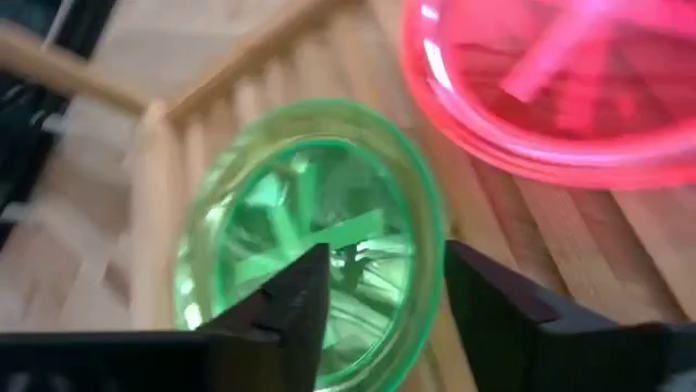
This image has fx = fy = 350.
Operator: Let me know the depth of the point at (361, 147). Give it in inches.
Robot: It's roughly 7.3 inches from the lens.
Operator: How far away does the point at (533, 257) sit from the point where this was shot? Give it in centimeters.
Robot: It's about 13.6 centimeters away.
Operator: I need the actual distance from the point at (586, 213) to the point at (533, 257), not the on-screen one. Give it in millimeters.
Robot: 25 millimeters or so.
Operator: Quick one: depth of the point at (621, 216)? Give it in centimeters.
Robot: I'd say 12.5 centimeters.
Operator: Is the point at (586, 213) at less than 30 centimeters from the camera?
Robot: Yes
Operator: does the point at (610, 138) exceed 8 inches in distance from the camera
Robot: No
